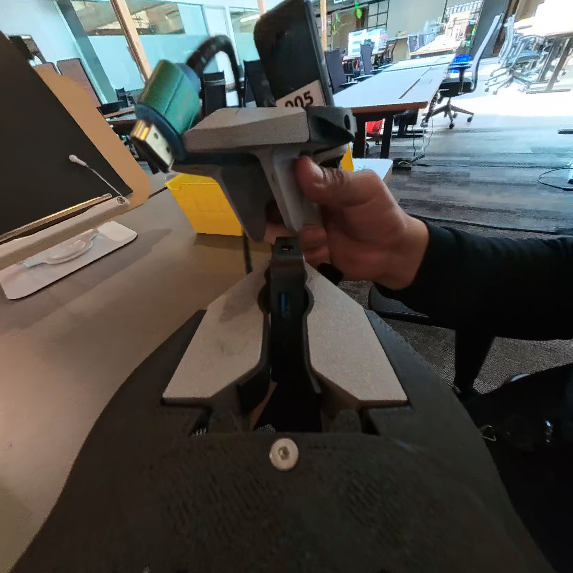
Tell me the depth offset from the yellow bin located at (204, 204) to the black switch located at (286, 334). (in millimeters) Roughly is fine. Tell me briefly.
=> Approximately -315mm.
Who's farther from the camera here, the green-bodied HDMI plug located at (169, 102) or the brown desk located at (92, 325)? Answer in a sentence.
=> The brown desk is deeper.
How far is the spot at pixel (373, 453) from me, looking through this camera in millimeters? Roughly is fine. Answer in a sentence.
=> I'd say 50mm.
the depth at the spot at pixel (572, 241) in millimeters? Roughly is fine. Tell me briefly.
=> 237mm or so.
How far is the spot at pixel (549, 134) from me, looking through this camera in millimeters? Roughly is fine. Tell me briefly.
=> Maybe 2675mm.
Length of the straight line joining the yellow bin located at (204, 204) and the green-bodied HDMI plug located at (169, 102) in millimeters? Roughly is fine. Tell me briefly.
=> About 359mm apart.
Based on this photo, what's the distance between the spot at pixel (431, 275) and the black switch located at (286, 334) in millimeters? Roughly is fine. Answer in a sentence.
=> They're about 192mm apart.
